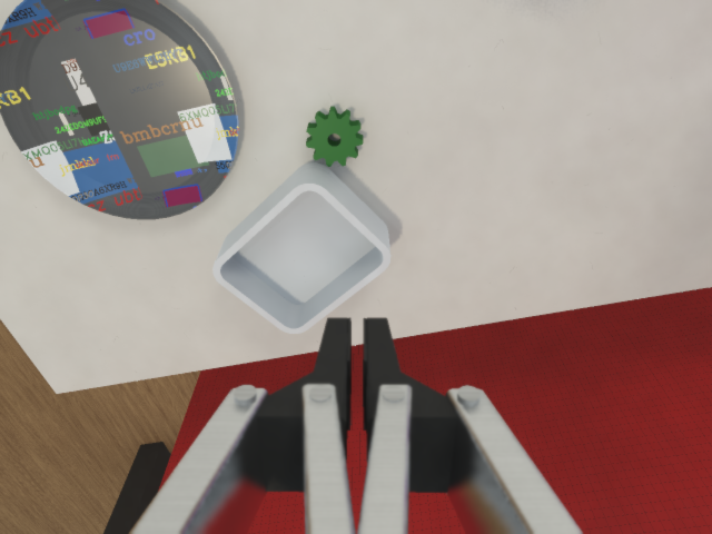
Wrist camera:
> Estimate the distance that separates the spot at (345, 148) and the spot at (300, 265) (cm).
12.9 cm
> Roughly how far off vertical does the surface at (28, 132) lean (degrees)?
65 degrees
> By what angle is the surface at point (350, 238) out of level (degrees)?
0 degrees
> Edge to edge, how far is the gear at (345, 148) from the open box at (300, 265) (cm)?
0.5 cm
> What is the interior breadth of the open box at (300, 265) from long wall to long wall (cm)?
9.7 cm
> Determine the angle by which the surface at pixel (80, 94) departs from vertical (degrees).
90 degrees
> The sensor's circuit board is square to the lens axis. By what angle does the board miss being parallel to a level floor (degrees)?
33 degrees
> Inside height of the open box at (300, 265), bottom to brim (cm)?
3.8 cm
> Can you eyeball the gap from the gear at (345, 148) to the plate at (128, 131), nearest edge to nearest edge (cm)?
5.5 cm
